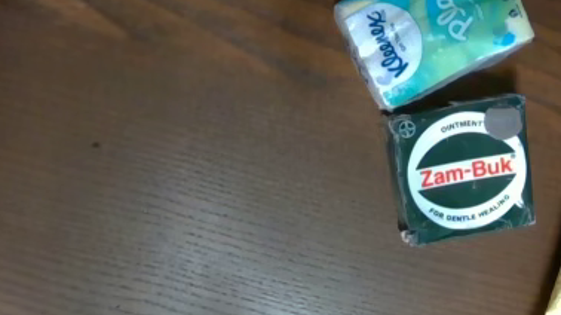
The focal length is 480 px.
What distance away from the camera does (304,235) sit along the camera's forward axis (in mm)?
251

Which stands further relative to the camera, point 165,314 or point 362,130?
point 165,314

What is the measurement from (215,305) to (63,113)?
0.408 ft

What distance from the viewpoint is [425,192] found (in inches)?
8.60

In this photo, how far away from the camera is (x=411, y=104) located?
23.5cm

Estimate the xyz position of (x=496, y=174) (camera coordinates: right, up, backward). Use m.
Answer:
(0.101, -0.008, -0.215)

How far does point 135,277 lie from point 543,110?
0.751 ft

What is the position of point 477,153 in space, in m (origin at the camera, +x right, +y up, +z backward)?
(0.091, 0.002, -0.214)

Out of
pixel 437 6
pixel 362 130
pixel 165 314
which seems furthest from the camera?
pixel 165 314

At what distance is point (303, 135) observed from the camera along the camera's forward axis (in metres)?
0.244

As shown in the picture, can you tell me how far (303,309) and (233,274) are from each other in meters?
0.042

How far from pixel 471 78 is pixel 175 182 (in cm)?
15.8

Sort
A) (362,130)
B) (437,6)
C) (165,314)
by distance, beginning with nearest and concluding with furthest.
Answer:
(437,6) → (362,130) → (165,314)

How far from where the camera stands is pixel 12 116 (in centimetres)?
25.3

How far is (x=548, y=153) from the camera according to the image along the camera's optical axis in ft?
0.774

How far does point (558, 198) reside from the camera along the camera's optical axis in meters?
0.239

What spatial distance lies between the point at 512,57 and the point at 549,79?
0.023 m

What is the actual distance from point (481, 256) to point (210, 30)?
0.594 ft

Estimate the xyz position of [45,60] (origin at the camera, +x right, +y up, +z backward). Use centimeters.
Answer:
(-11.3, 4.7, -24.8)

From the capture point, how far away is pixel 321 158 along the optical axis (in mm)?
245

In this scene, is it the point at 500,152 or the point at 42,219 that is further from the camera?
the point at 42,219

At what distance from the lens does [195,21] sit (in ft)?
0.787

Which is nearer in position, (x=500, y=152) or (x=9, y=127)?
(x=500, y=152)
